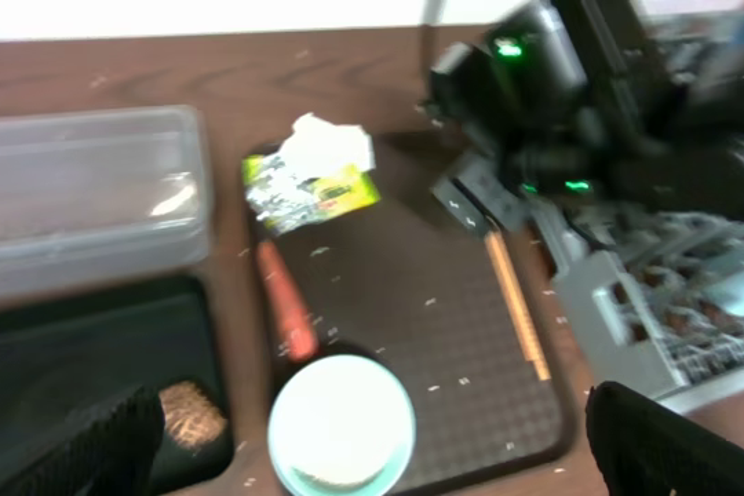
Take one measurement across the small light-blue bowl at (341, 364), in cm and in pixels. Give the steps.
True span ≈ 12.2 cm
Edge pixels: (269, 425), (414, 425)
Span in pixels = 414 - 269 = 145 px
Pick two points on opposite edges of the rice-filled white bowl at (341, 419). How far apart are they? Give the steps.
True span ≈ 12.2 cm
Edge pixels: (269, 425), (414, 425)
Span in pixels = 414 - 269 = 145 px
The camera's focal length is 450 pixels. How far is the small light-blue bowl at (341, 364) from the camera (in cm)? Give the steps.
Distance from the camera = focal length * true span / span in pixels = 450 * 12.2 / 145 = 37.9 cm
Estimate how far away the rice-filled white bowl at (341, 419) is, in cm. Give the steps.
Distance from the camera = focal length * true span / span in pixels = 450 * 12.2 / 145 = 37.9 cm
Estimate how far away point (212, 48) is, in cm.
60.5
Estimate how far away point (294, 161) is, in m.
0.507
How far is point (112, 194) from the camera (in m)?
0.482
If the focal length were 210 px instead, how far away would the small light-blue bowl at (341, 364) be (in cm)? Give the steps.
Distance from the camera = focal length * true span / span in pixels = 210 * 12.2 / 145 = 17.7 cm
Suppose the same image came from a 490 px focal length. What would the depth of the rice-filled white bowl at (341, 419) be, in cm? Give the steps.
Distance from the camera = focal length * true span / span in pixels = 490 * 12.2 / 145 = 41.2 cm
